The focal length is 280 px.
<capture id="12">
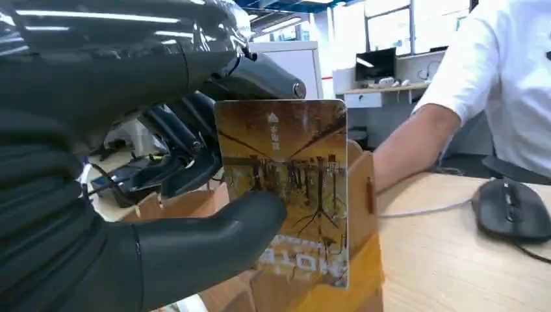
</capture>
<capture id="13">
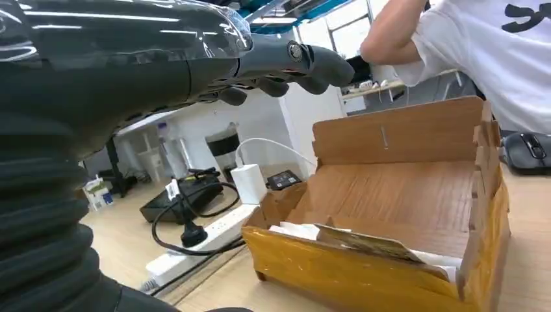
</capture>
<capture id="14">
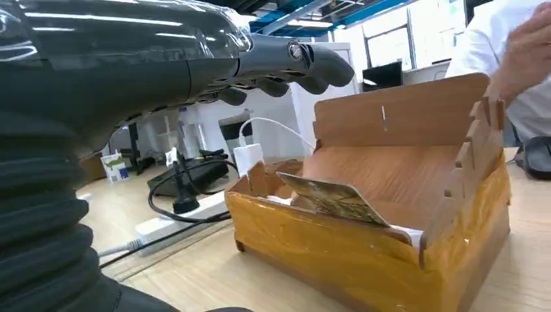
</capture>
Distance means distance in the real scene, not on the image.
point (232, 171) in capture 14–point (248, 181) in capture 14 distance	376 millimeters.
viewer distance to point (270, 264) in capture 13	274 millimeters.
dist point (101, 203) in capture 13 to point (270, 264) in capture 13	988 millimeters.
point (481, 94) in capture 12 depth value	510 millimeters.
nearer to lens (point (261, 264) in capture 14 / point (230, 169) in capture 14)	Point (261, 264) in capture 14.
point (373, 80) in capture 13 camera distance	2579 millimeters.
